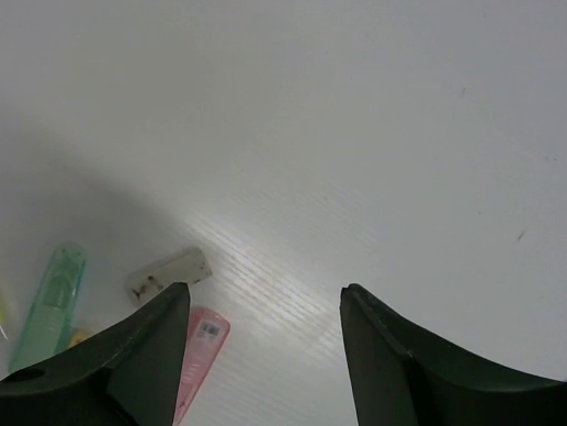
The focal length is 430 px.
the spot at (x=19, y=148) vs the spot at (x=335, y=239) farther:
spot at (x=335, y=239)
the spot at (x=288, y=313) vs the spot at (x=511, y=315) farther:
spot at (x=511, y=315)
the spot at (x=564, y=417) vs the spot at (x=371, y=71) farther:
spot at (x=371, y=71)
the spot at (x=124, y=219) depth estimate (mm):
286
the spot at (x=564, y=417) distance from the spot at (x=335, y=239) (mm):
286
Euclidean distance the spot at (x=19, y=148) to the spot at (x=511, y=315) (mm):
399
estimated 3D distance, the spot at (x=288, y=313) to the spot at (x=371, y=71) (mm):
197
